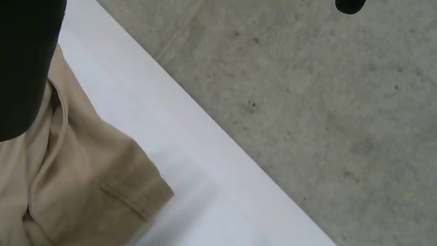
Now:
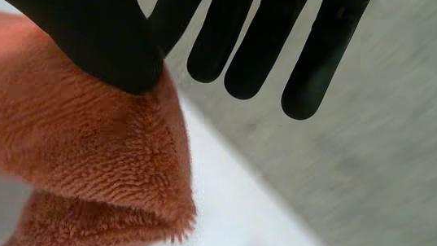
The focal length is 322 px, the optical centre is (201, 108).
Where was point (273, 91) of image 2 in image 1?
[274, 68]
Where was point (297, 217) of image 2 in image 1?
[302, 211]
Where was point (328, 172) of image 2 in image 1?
[338, 158]
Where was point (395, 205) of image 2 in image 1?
[415, 194]
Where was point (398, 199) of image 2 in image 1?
[419, 187]
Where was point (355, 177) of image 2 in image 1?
[369, 163]
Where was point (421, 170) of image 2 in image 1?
out of view
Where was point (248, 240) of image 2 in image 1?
[253, 238]
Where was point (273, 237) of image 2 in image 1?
[279, 234]
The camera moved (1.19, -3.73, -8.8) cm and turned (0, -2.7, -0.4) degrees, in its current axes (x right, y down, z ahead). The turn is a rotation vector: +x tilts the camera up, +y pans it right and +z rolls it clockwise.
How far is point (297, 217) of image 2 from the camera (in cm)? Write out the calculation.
Match in image 1: (302, 211)
Lens distortion: small
With the camera's turn undone = (302, 211) rotated by (0, 2.7, 0.4) degrees = (318, 213)
Parallax in x = 318 - 297 = 21 px
Pixels from centre = 318 - 201 = 117 px
Depth = (focal length × move right - pixels from centre × move ahead) / parallax = (322 × 1.19 - 117 × (-8.8)) / 21 = (383.18 - (-1029.6)) / 21 = 1412.78 / 21 = 67.3 cm
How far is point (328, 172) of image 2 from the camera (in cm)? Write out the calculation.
Match in image 1: (338, 158)
Lens distortion: small
With the camera's turn undone = (338, 158) rotated by (0, 2.7, 0.4) degrees = (356, 160)
Parallax in x = 356 - 328 = 28 px
Pixels from centre = 356 - 201 = 155 px
Depth = (focal length × move right - pixels from centre × move ahead) / parallax = (322 × 1.19 - 155 × (-8.8)) / 28 = (383.18 - (-1364)) / 28 = 1747.18 / 28 = 62.4 cm
